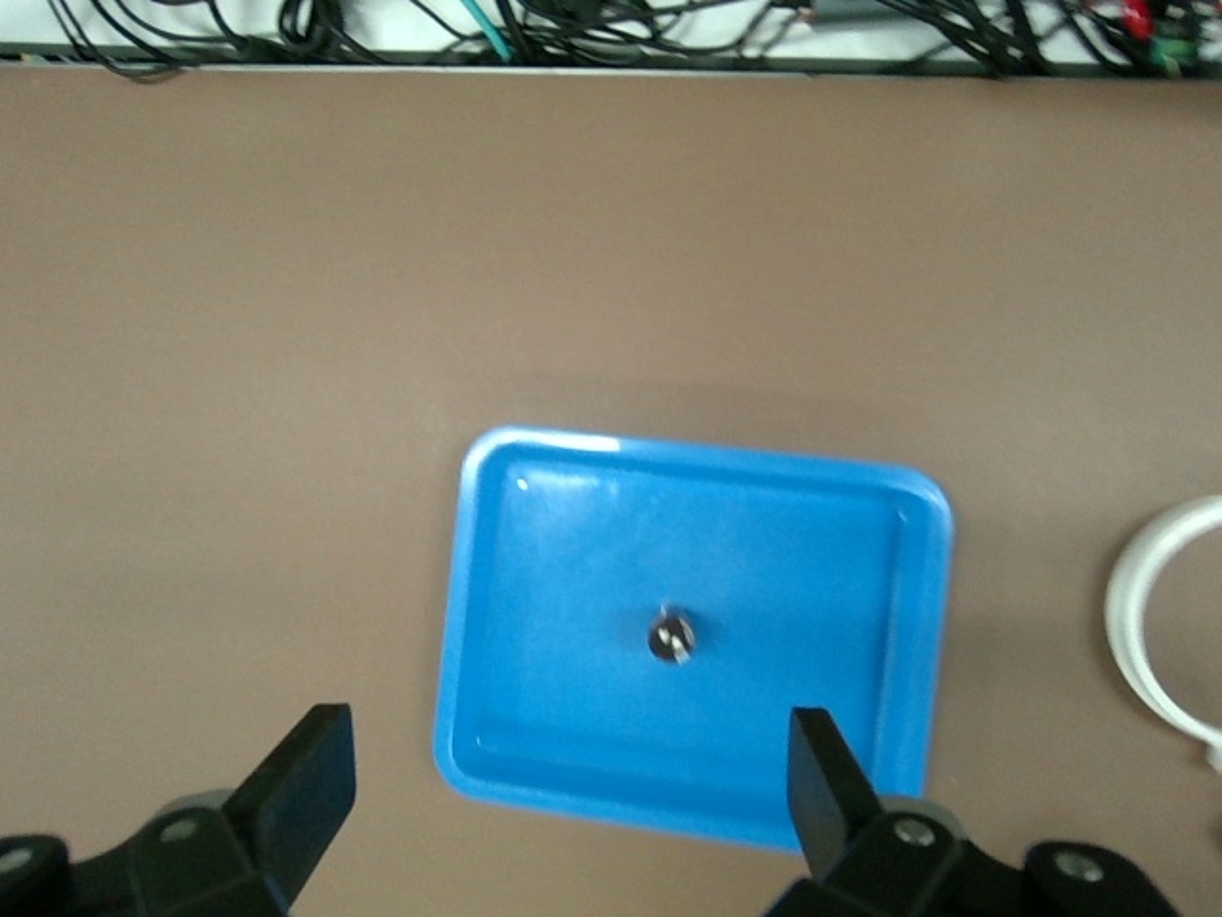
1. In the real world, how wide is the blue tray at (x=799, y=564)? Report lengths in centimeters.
33.7cm
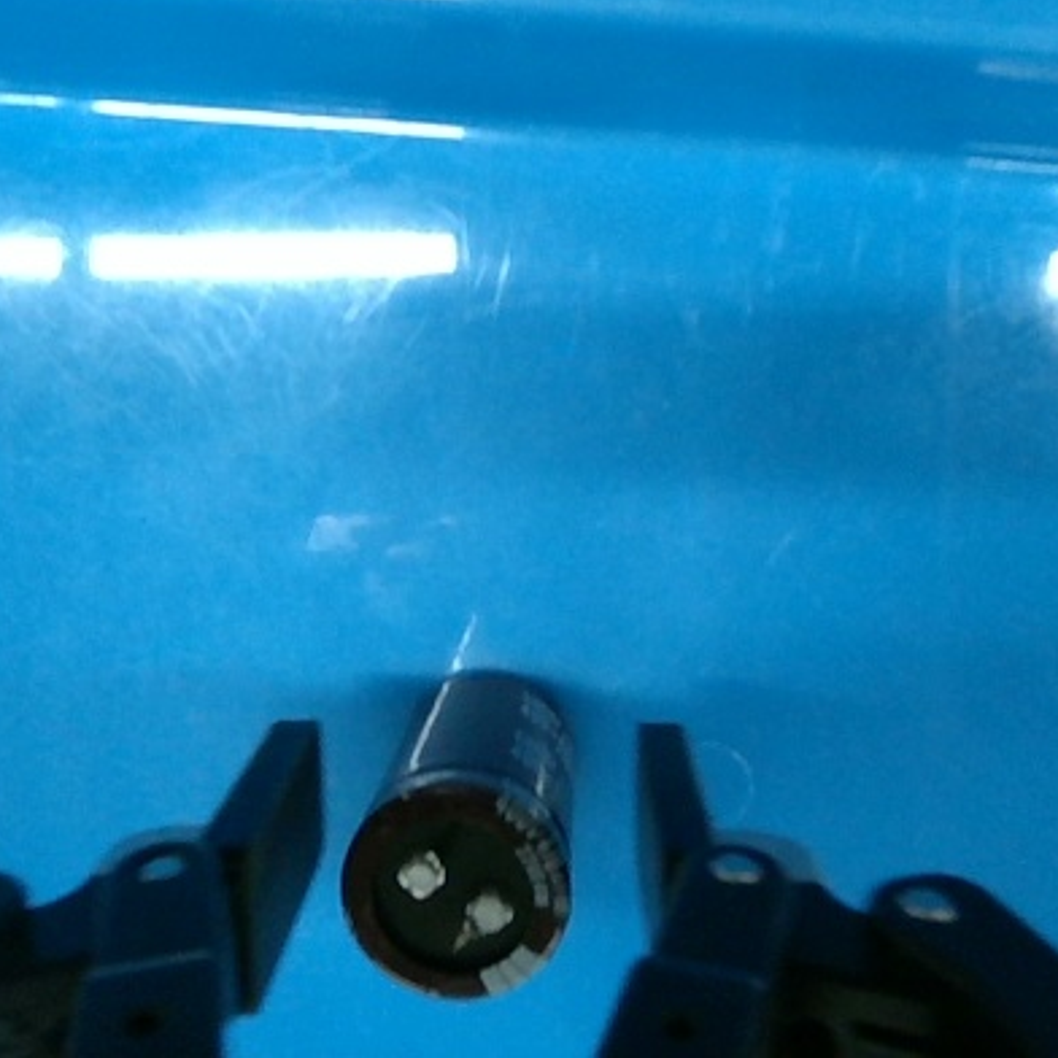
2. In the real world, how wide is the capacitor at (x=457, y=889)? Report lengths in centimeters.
2.6cm
